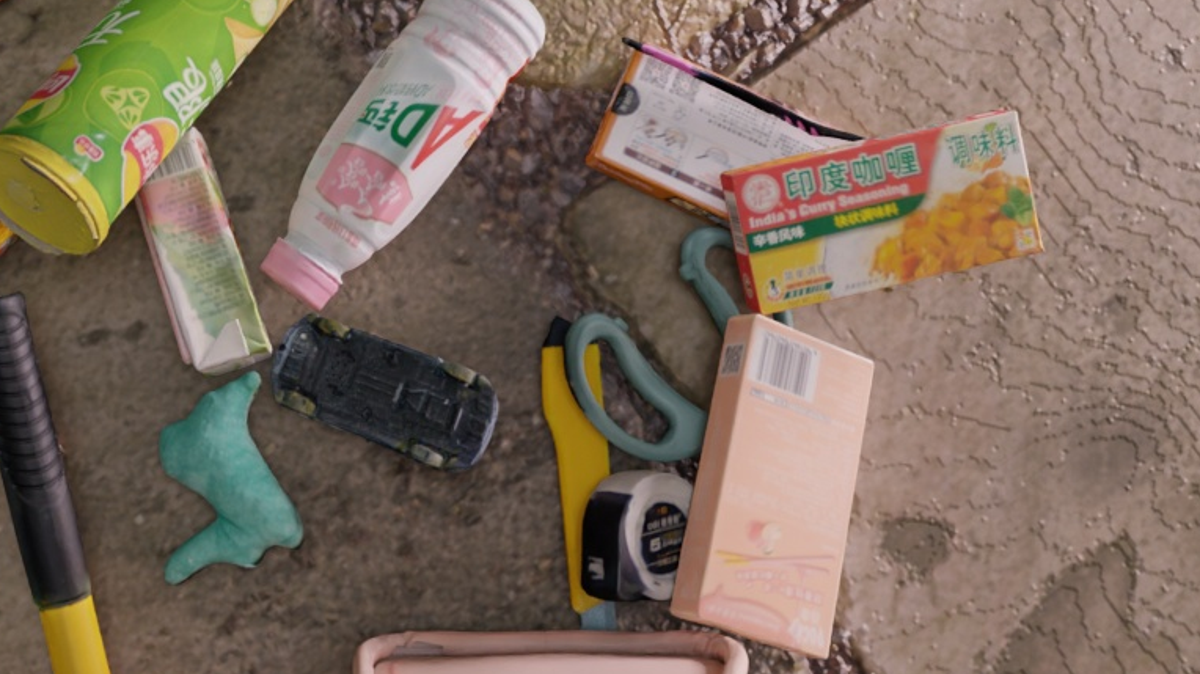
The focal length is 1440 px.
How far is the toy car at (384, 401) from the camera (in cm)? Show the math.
Opposite edges: (276, 349), (493, 435)
Real span ≈ 12.1 cm
Span in pixels = √((493 − 276)² + (435 − 349)²) = 233 px
Distance = focal length × real span ÷ span in pixels = 1440 × 12.1 ÷ 233 = 74.8 cm
